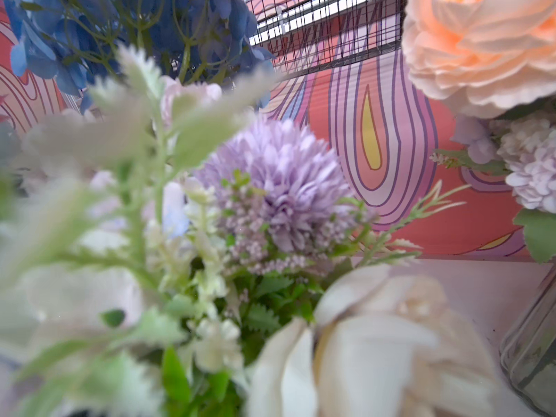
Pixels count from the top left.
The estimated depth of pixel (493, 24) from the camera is 8.8 centimetres.
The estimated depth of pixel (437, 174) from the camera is 46.3 centimetres.
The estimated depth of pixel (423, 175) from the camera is 47.0 centimetres.
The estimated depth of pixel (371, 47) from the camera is 40.7 centimetres.
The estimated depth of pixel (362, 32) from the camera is 40.1 centimetres.
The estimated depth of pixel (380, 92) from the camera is 43.4 centimetres.
